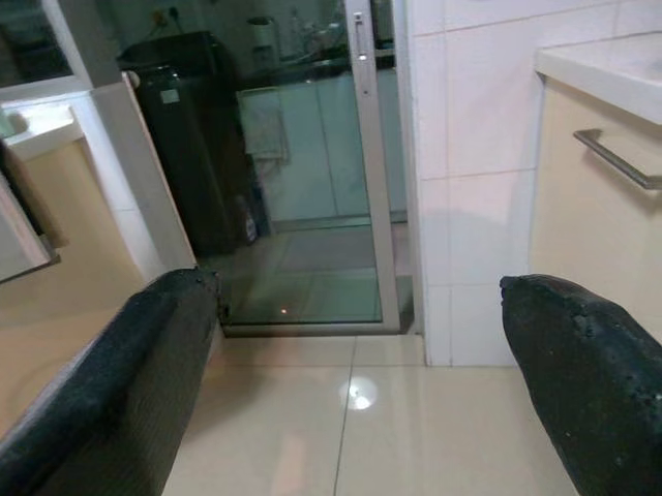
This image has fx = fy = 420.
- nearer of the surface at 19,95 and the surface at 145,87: the surface at 19,95
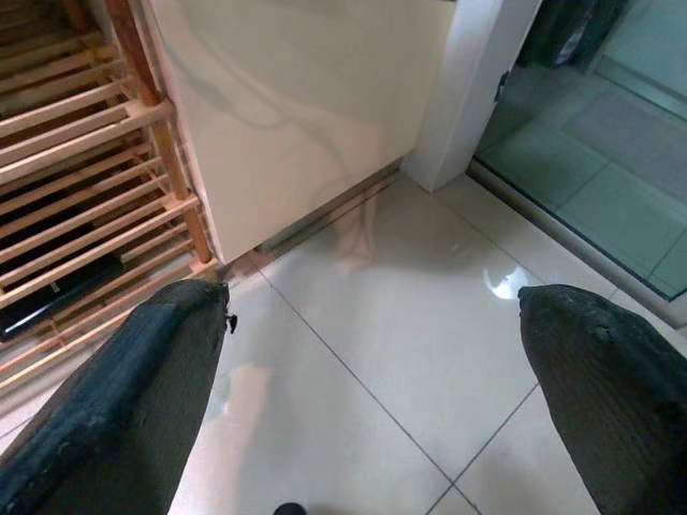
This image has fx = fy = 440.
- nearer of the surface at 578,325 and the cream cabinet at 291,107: the surface at 578,325
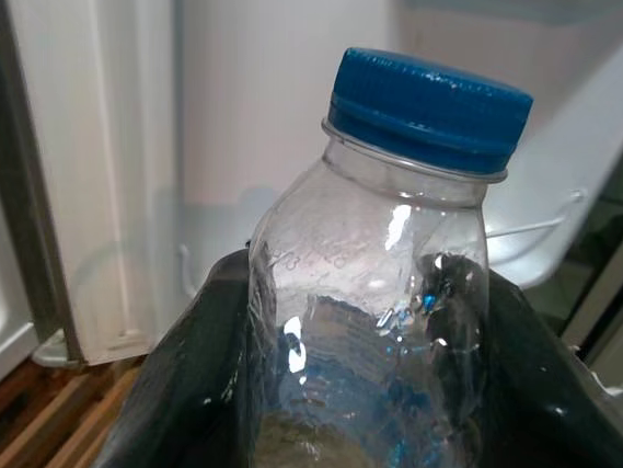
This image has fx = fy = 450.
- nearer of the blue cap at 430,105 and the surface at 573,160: the blue cap at 430,105
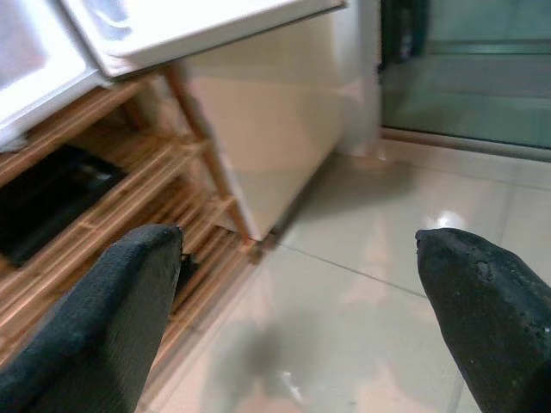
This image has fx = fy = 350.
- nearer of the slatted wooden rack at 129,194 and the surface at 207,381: the slatted wooden rack at 129,194
